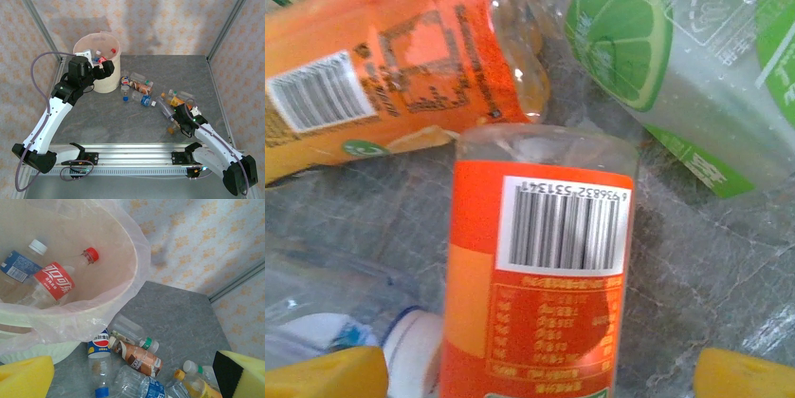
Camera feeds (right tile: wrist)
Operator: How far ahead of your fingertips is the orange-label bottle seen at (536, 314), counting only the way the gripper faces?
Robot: 0.3 in
